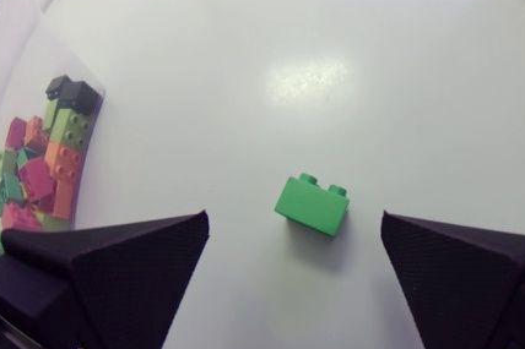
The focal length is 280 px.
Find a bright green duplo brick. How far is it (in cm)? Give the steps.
Location: (314, 205)
Opposite edges: (283, 190), (344, 215)
Size in the image = sqrt((344 - 283)^2 + (215 - 190)^2) = 66 px
True size ≈ 3.2 cm
Depth = focal length * true size / size in the image = 280 * 3.2 / 66 = 13.6 cm
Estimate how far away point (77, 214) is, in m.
0.186
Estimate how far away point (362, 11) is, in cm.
20.6
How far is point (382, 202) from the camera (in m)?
0.154
